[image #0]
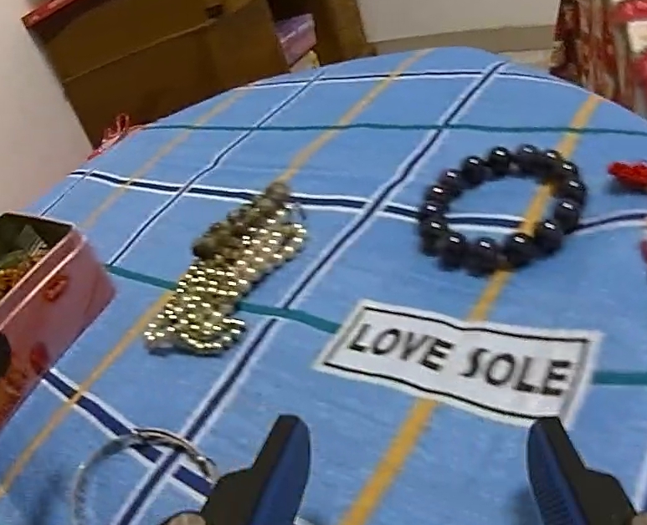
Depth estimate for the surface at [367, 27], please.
~85.1 inches.
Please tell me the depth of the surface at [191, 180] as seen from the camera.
~14.2 inches.
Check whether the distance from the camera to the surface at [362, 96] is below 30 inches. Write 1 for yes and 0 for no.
1
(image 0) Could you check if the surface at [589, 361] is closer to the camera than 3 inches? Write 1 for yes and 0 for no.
0
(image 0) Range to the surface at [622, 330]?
~5.8 inches.
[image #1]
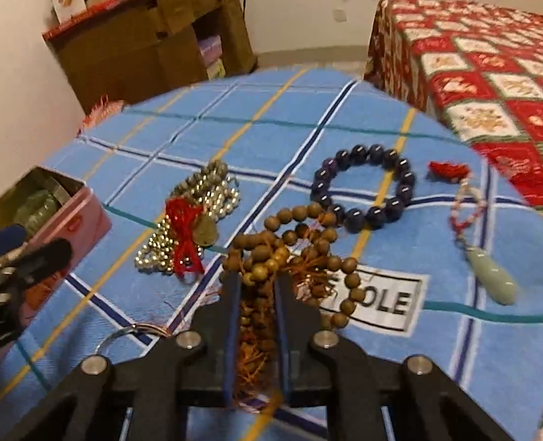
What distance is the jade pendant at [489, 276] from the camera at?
~5.5 inches.
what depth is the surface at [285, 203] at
~9.0 inches.
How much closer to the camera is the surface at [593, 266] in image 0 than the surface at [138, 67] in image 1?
35.5 inches.
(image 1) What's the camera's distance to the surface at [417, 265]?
~6.5 inches.
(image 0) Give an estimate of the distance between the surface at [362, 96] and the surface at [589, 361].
~11.0 inches.
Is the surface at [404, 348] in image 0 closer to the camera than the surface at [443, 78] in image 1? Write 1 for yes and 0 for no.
1
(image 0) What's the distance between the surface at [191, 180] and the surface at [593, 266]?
~11.0 inches.
